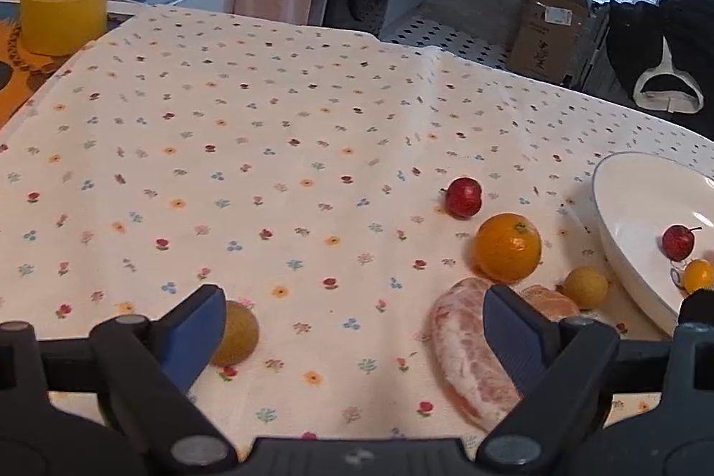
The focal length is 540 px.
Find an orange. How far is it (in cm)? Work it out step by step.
Pixel: (507, 243)
Opposite edges: (473, 248), (541, 248)
Size in the image = 541 - 473 = 68 px
Physical size ~ 3.8 cm
Depth = focal length * physical size / size in the image = 540 * 3.8 / 68 = 30.2 cm
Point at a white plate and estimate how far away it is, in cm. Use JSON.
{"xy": [643, 194], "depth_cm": 37.0}
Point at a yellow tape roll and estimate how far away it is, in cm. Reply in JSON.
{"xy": [60, 6], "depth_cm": 37.2}
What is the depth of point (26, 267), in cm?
22.1
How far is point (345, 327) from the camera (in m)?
0.245
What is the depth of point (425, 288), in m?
0.276
